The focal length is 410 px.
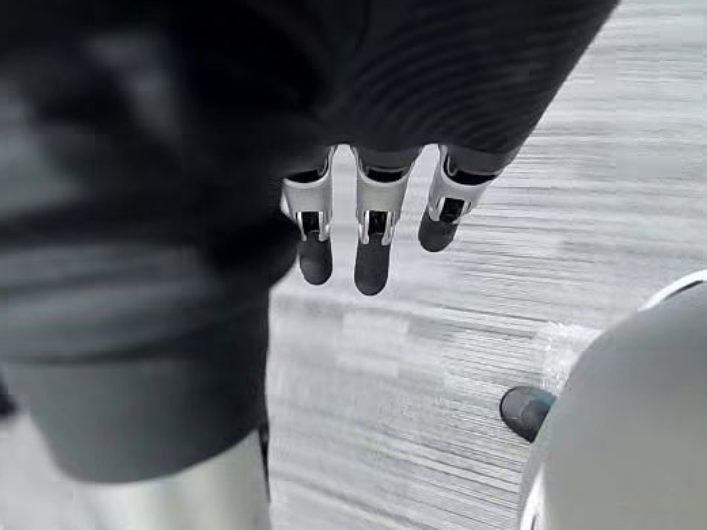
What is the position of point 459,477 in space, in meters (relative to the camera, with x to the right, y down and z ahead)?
(0.135, 0.273, 0.503)

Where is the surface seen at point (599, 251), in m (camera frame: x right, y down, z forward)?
(0.308, -0.016, 0.525)

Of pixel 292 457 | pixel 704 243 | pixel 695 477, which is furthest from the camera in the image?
pixel 292 457

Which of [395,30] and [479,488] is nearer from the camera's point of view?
[395,30]

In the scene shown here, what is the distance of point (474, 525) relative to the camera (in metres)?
0.481

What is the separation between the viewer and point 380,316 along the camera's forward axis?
61.1 cm

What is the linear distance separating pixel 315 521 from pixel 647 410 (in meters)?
0.541

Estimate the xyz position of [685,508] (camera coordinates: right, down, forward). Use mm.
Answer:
(102, 75, 121)

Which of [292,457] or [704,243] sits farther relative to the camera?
[292,457]

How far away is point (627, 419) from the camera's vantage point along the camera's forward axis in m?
0.154

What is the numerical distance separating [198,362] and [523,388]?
20.77 inches

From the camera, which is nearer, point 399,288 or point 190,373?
point 190,373

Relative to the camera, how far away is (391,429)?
55.4 centimetres

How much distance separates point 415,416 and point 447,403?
47mm

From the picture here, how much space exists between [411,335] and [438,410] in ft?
0.357

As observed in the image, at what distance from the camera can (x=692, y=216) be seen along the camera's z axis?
50.0 cm

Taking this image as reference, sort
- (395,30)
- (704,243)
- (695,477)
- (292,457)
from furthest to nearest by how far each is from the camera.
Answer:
(292,457)
(704,243)
(695,477)
(395,30)

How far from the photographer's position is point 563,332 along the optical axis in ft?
1.673

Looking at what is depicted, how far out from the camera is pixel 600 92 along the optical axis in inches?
23.07

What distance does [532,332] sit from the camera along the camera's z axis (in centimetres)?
52.4

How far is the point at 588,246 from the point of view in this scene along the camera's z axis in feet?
1.745

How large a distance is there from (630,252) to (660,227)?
0.045 meters

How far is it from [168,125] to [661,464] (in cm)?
17.4
